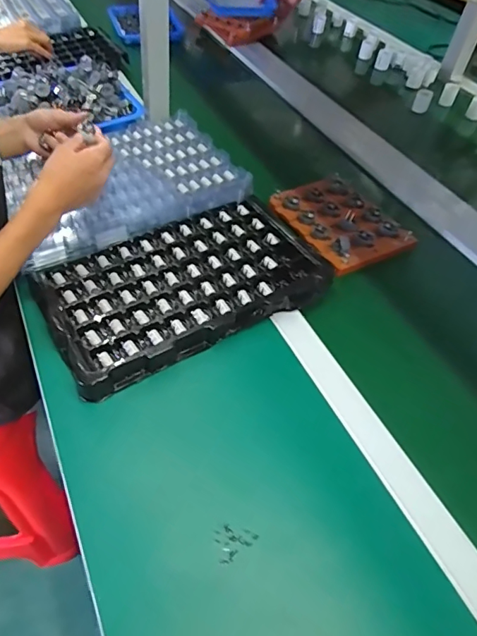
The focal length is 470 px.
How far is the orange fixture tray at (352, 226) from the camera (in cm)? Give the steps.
Endpoints: (269, 198), (415, 242)
Actual span: about 23.3 cm
Span in the image = sqrt((415 - 269)^2 + (242 - 198)^2) = 152 px
Distance from the camera = focal length * actual span / span in the image = 470 * 23.3 / 152 = 72.0 cm
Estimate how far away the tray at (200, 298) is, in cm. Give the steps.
Endpoints: (54, 345), (295, 234)
Actual span: about 35.9 cm
Span in the image = sqrt((295 - 54)^2 + (345 - 234)^2) = 265 px
Distance from the camera = focal length * actual span / span in the image = 470 * 35.9 / 265 = 63.7 cm
